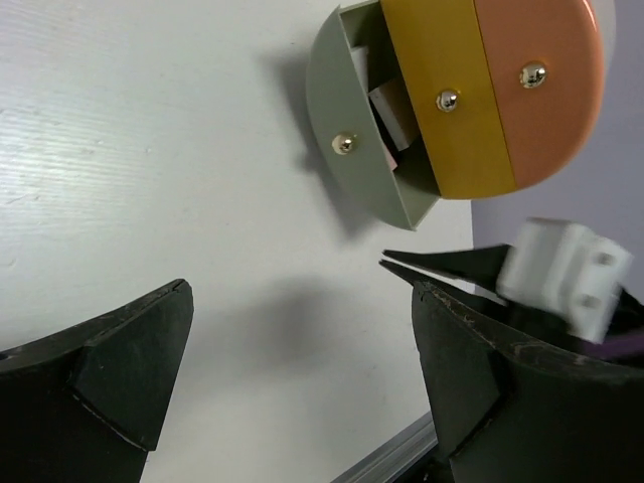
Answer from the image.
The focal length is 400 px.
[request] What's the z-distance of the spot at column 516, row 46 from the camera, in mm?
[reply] 327 millimetres
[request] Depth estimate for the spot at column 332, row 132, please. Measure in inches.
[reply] 16 inches
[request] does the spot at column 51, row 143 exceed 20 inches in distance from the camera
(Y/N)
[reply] N
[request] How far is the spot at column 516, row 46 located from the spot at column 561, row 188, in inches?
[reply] 18 inches
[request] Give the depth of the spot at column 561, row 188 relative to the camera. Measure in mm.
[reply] 686 millimetres
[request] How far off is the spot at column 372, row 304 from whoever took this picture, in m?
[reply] 0.51 metres
